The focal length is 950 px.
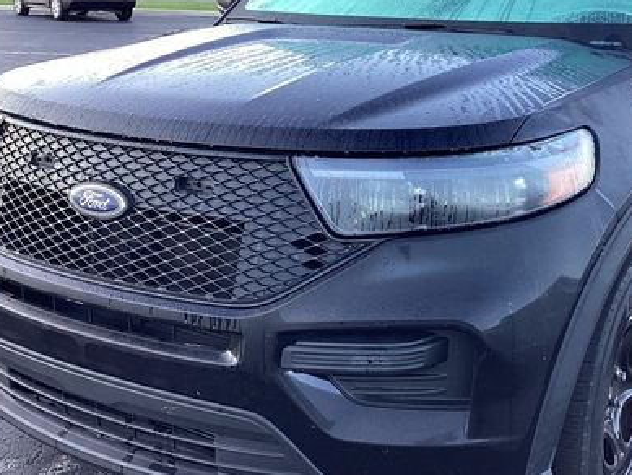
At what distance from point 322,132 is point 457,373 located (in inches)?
22.6

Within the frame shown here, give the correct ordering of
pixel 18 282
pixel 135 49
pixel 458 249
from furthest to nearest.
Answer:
pixel 135 49 > pixel 18 282 > pixel 458 249

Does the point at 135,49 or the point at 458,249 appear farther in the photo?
the point at 135,49

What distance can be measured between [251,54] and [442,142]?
92cm

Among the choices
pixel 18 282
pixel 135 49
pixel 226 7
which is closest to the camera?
pixel 18 282

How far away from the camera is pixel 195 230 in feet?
6.82

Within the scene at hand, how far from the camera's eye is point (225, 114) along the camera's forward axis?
6.89 ft

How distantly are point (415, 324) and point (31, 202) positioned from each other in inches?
40.0

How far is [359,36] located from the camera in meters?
3.04

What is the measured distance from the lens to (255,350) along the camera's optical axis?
200 cm

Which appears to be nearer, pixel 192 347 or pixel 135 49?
pixel 192 347

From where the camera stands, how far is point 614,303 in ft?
7.27

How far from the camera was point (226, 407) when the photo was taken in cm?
206

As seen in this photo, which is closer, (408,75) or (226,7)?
(408,75)

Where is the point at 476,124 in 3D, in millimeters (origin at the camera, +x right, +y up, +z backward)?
(343, 241, -2014)

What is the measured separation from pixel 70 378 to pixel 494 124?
1.14 m

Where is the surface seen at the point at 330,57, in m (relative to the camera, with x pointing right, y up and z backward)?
(0.04, 0.50, -2.62)

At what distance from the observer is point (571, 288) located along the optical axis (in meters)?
2.04

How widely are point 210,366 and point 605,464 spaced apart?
114 cm

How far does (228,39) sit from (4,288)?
1.08m

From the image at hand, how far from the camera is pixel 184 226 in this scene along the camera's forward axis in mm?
2088

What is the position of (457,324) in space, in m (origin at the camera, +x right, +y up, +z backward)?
(0.29, -0.18, -1.93)

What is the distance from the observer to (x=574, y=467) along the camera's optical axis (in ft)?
7.40
